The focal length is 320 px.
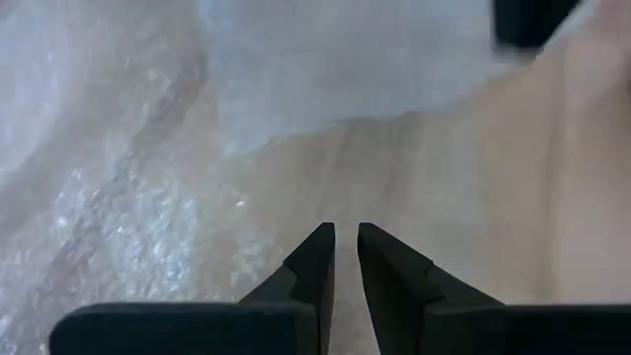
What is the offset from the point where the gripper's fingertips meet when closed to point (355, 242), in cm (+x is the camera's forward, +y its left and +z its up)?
(5.1, -0.9, -1.2)

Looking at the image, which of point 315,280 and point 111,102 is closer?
point 315,280

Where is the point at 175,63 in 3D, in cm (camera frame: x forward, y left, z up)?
(17.5, 7.8, 6.4)

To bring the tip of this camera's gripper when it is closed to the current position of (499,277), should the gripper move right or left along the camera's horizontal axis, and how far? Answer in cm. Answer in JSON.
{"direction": "right", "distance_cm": 8.8}

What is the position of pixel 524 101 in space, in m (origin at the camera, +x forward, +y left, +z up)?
(0.219, -0.143, 0.055)

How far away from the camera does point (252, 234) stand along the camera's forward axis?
0.15 metres

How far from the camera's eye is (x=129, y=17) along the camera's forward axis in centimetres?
18.4

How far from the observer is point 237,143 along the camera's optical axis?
0.16m

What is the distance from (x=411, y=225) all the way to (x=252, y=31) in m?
0.14

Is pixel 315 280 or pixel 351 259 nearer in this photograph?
pixel 315 280

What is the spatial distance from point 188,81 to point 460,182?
161 millimetres

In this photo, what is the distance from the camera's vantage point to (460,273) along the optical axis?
167 mm

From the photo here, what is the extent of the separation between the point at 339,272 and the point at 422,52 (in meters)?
0.14

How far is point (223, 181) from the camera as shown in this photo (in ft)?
0.51

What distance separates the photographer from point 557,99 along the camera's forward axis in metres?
0.23

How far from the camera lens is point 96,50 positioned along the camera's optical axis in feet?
0.57

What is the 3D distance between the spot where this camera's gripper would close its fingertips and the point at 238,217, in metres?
0.06

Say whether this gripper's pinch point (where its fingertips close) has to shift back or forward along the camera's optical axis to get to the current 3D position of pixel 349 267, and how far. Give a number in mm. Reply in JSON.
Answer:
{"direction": "forward", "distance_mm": 47}

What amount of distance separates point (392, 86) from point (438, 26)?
54 mm

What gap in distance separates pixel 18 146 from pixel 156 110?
63 mm

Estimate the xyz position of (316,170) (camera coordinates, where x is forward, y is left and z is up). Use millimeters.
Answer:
(165, 1, 5)

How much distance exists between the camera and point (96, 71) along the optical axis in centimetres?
16.9

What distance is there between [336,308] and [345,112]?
0.335ft

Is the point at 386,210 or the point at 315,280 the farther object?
the point at 386,210

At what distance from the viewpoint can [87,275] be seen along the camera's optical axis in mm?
136
